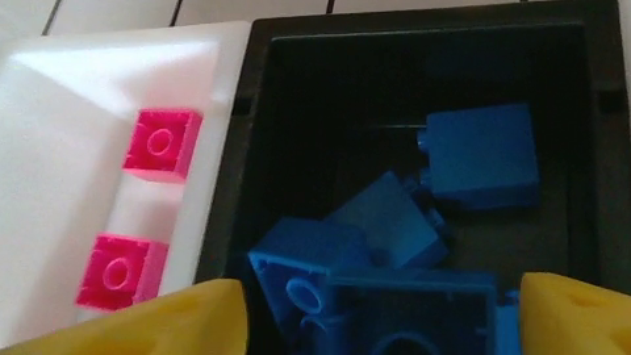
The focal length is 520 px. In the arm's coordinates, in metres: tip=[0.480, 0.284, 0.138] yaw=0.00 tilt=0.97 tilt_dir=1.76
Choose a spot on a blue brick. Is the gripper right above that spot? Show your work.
Blue brick: pixel (408, 350)
Spot straight below the gripper: (466, 345)
Error right in the image ≈ -0.009 m
Error up in the image ≈ -0.004 m
Image right, in the arm's axes = (cos(yaw), sin(yaw)) = (cos(0.00), sin(0.00)) = (1.000, 0.000)
Image up, in the arm's axes = (-sin(yaw), cos(yaw)) = (0.000, 1.000)
Move = error right * image right + error up * image up = -0.009 * (1.000, 0.000) + (-0.004) * (0.000, 1.000) = (-0.009, -0.004) m
Target = tip + move = (0.480, 0.284) + (-0.009, -0.004) = (0.471, 0.280) m
Distance to move = sqrt((-0.009)^2 + (-0.004)^2) = 0.010 m
Lined up (within 0.02 m)? 0.010 < 0.02, so yes
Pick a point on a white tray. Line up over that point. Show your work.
White tray: pixel (28, 134)
Spot straight below the gripper: (466, 345)
Error right in the image ≈ -0.172 m
Error up in the image ≈ 0.084 m
Image right, in the arm's axes = (cos(yaw), sin(yaw)) = (cos(0.00), sin(0.00)) = (1.000, 0.000)
Image up, in the arm's axes = (-sin(yaw), cos(yaw)) = (0.000, 1.000)
Move = error right * image right + error up * image up = -0.172 * (1.000, 0.000) + 0.084 * (0.000, 1.000) = (-0.172, 0.084) m
Target = tip + move = (0.480, 0.284) + (-0.172, 0.084) = (0.308, 0.368) m
Distance to move = sqrt((-0.172)^2 + 0.084^2) = 0.191 m
Lined up to begin with (within 0.02 m)? 0.191 >= 0.02, so no
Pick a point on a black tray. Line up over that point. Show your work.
Black tray: pixel (434, 17)
Spot straight below the gripper: (466, 345)
Error right in the image ≈ 0.010 m (measured in the arm's xy plane; from this camera angle, the point appears left of the landing spot)
Error up in the image ≈ 0.090 m
Image right, in the arm's axes = (cos(yaw), sin(yaw)) = (cos(0.00), sin(0.00)) = (1.000, 0.000)
Image up, in the arm's axes = (-sin(yaw), cos(yaw)) = (0.000, 1.000)
Move = error right * image right + error up * image up = 0.010 * (1.000, 0.000) + 0.090 * (0.000, 1.000) = (0.010, 0.090) m
Target = tip + move = (0.480, 0.284) + (0.010, 0.090) = (0.490, 0.374) m
Distance to move = sqrt(0.010^2 + 0.090^2) = 0.091 m
Lined up to begin with (within 0.02 m)? 0.091 >= 0.02, so no
